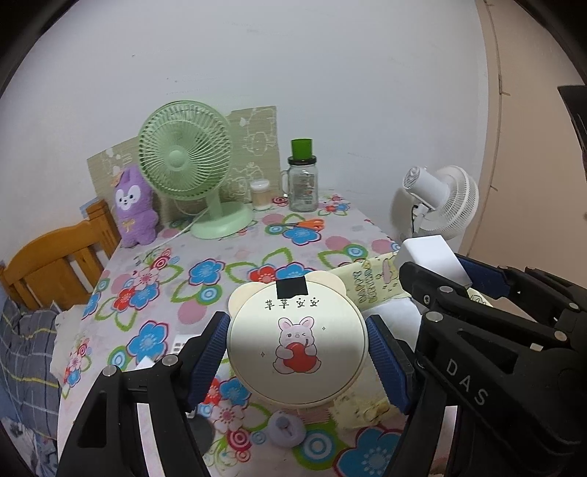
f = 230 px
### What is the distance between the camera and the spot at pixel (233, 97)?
The depth is 0.477 m.

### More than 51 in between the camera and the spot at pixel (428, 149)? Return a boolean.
False

